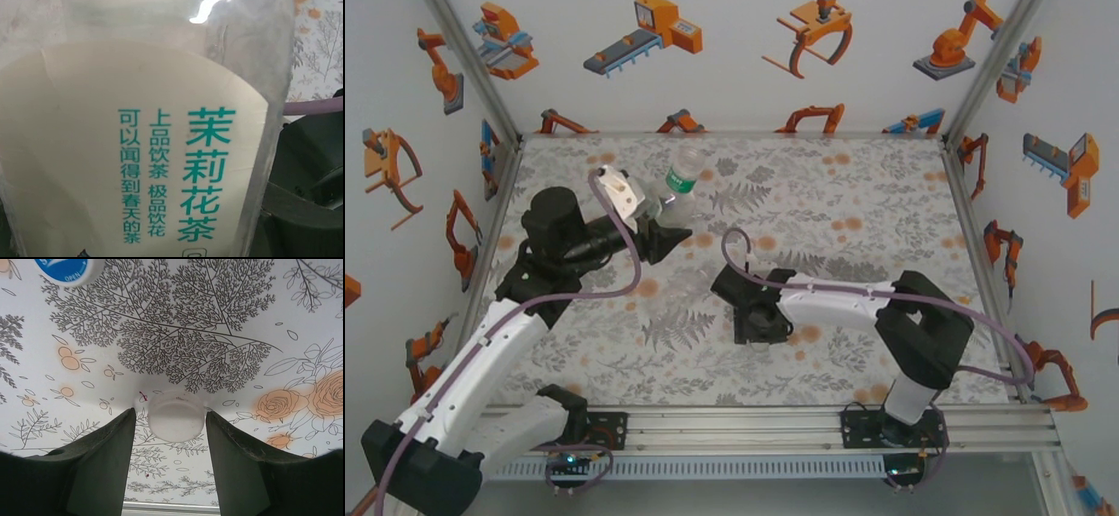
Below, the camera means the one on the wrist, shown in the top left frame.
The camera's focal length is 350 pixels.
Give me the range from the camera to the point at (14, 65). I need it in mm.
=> 58 millimetres.
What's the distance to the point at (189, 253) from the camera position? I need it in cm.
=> 8.1 centimetres.
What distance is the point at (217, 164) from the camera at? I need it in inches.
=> 2.7 inches.
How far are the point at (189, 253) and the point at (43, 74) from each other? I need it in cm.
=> 5.0 centimetres.
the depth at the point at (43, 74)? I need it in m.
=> 0.057 metres.
